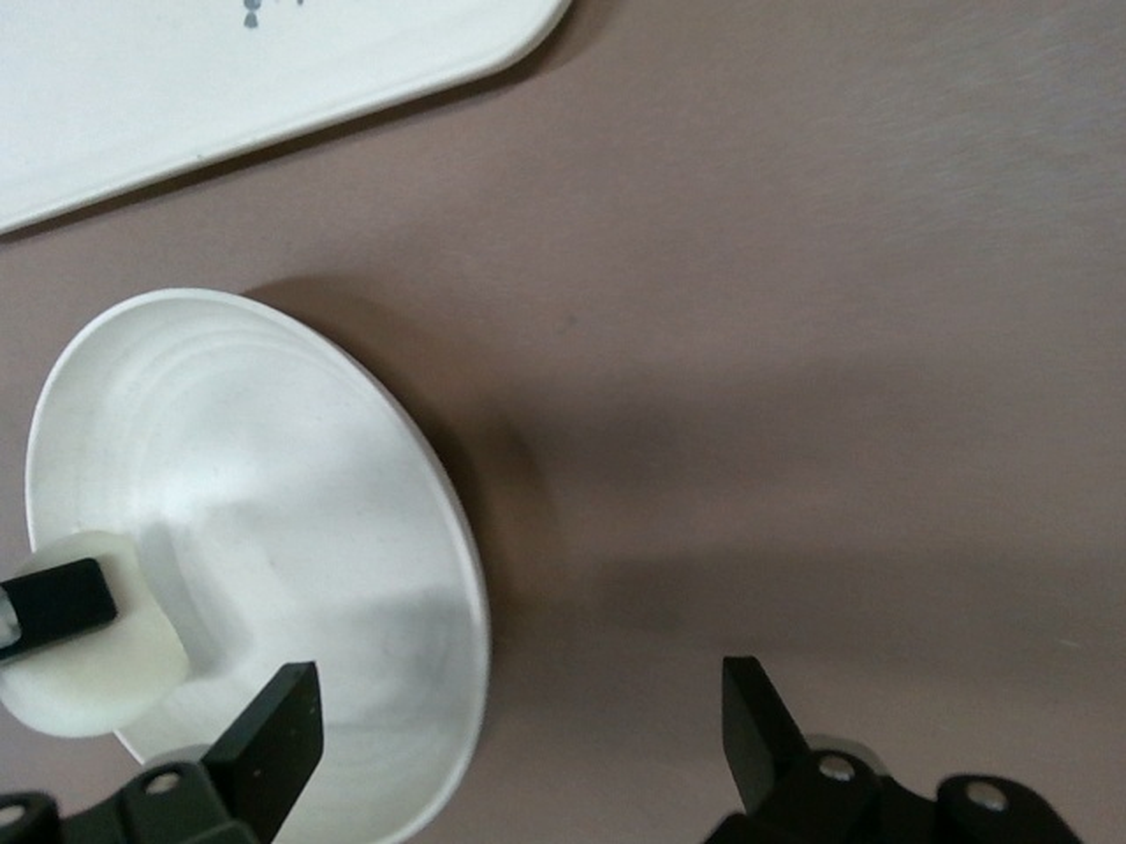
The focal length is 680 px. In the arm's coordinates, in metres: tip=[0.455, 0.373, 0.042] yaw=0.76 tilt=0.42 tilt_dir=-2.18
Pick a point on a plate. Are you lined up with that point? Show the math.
Plate: at (204, 429)
Going straight down, the gripper lands at: (588, 597)
Offset right in the picture ≈ -0.140 m
Offset up in the picture ≈ 0.044 m
Picture right, in the arm's axes = (cos(yaw), sin(yaw)) = (cos(0.76), sin(0.76)) = (0.725, 0.689)
Picture up, in the arm's axes = (-sin(yaw), cos(yaw)) = (-0.689, 0.725)
Move = offset right × picture right + offset up × picture up = -0.140 × (0.725, 0.689) + 0.044 × (-0.689, 0.725) = (-0.132, -0.065) m
Goal = tip + move = (0.455, 0.373) + (-0.132, -0.065) = (0.323, 0.308) m
Distance to move = √((-0.132)² + (-0.065)²) = 0.147 m
Lined up (within 0.02 m)? 0.147 ≥ 0.02, so no
